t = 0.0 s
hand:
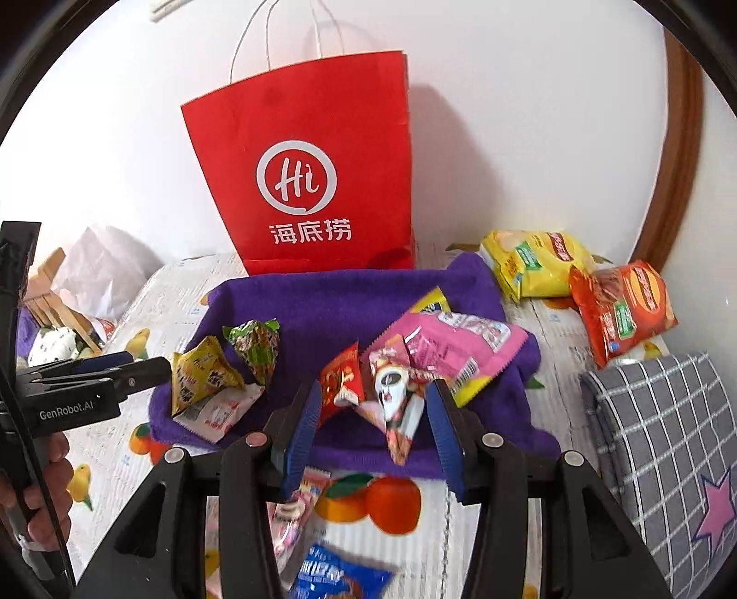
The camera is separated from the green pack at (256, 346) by ten inches.
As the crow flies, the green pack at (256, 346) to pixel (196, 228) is fourteen inches.
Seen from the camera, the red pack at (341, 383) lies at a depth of eight inches.
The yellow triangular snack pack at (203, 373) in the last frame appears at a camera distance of eight inches.
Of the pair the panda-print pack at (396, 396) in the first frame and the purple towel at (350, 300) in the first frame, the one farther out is the purple towel.
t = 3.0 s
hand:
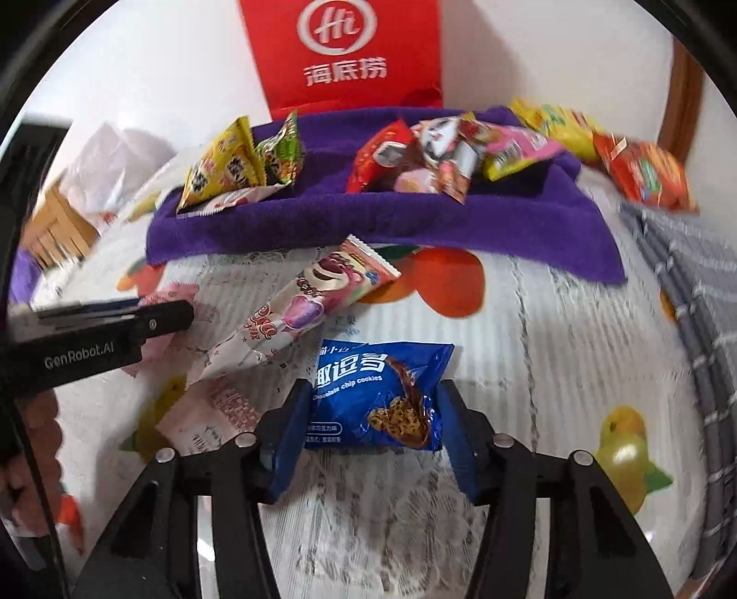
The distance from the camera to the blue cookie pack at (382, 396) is four inches.
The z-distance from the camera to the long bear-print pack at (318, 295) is five inches.
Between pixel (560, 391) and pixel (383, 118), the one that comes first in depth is pixel (560, 391).
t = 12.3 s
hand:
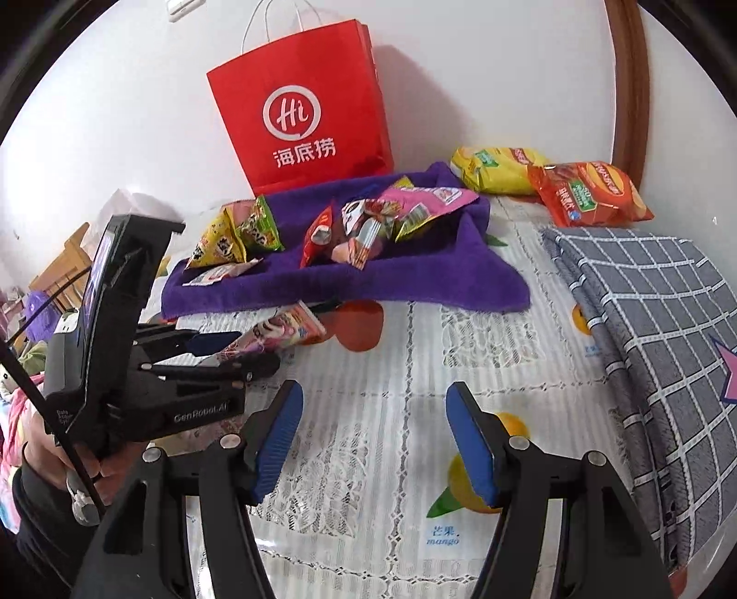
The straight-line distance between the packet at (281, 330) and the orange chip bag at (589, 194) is fifteen inches.
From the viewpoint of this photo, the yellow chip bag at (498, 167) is thirteen inches away.
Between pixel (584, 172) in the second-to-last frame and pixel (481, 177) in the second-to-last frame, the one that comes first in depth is pixel (481, 177) in the second-to-last frame.
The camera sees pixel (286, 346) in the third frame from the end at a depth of twelve inches.
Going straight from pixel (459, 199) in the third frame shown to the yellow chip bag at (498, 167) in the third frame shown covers five inches.
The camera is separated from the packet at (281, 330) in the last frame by nine inches.
